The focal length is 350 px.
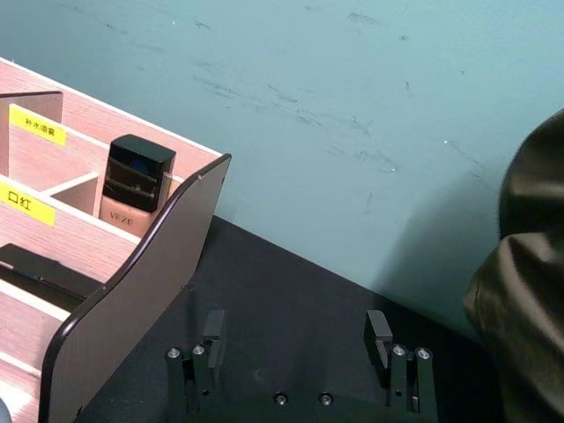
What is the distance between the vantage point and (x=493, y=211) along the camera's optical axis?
39.6 centimetres

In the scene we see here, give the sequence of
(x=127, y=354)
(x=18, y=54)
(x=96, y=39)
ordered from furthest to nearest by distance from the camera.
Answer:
1. (x=18, y=54)
2. (x=96, y=39)
3. (x=127, y=354)

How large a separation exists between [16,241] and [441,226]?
41.7cm

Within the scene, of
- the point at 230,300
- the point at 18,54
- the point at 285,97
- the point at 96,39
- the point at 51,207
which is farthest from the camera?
the point at 18,54

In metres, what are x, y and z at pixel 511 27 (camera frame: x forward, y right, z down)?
(0.332, 0.224, -0.178)

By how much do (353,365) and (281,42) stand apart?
35.2 cm

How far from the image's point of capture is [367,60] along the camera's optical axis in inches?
14.79

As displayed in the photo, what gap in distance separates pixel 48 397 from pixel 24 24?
52.2 centimetres

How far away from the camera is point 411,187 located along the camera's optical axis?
16.19 inches

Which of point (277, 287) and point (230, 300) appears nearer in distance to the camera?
point (230, 300)

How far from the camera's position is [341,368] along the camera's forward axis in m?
0.321

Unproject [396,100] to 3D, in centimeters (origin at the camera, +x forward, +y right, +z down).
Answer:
(38.2, 12.9, -12.3)

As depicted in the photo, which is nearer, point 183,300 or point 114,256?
point 114,256

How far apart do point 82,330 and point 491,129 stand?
406 millimetres

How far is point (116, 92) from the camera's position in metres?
0.472

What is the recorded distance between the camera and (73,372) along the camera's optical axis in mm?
181

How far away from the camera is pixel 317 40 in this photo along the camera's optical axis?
15.04 inches

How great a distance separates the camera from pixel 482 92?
0.357m

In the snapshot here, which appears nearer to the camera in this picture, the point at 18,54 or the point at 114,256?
the point at 114,256

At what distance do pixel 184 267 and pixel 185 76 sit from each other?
0.258 meters

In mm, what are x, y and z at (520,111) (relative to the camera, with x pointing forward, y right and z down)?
(354, 248, -103)

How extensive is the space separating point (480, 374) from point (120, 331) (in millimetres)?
384

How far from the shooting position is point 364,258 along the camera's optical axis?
459 mm
